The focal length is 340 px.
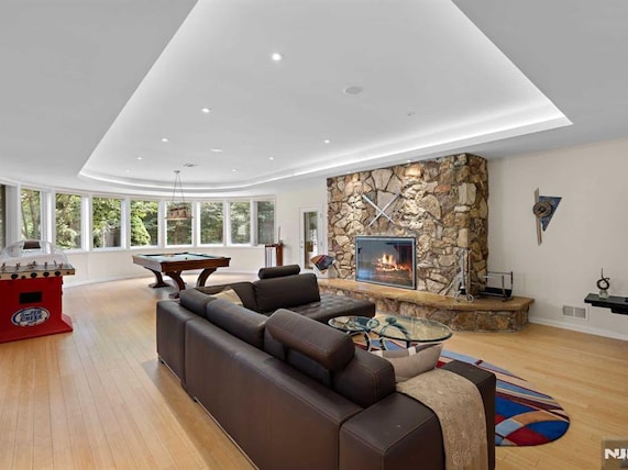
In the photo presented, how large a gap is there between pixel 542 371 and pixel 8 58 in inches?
195

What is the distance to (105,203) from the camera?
9.11m

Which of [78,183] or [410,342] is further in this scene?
[78,183]

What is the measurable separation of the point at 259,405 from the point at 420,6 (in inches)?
99.5

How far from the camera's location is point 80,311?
18.5 ft

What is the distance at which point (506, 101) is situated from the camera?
360 centimetres

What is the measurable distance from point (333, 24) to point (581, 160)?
13.2 ft

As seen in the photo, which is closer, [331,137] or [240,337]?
[240,337]

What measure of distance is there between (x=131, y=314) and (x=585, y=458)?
18.8 ft

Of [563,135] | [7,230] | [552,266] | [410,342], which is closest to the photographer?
[410,342]

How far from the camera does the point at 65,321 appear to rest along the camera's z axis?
4.79m

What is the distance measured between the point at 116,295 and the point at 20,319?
2.65 m

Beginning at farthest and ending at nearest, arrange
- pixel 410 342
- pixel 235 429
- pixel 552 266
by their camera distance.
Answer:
1. pixel 552 266
2. pixel 410 342
3. pixel 235 429

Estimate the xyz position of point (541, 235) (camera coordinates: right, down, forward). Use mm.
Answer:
(3241, 9, 4748)

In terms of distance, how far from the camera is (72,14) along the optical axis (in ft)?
5.76

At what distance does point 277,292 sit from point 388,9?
9.76ft

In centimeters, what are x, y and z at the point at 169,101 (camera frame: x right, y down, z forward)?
(-154, -143, 362)

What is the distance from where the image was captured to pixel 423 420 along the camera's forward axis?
4.38 feet

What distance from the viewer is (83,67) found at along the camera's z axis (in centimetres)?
232

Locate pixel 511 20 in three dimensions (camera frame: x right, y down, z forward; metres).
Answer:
(1.11, -1.21, 1.88)

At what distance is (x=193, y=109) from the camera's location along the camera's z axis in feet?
12.6
